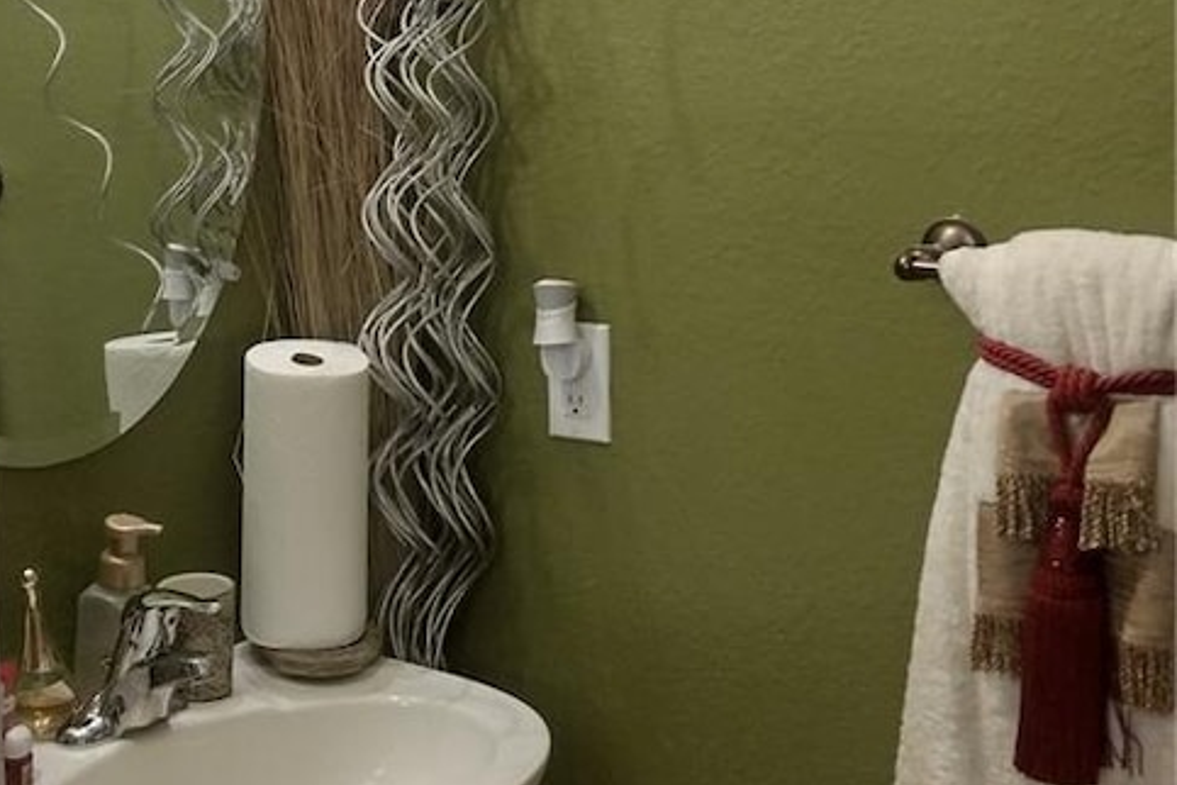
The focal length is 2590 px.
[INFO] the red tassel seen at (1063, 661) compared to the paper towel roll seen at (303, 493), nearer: red tassel
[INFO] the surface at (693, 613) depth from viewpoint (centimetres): 233.9
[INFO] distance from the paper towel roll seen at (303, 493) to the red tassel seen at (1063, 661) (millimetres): 679
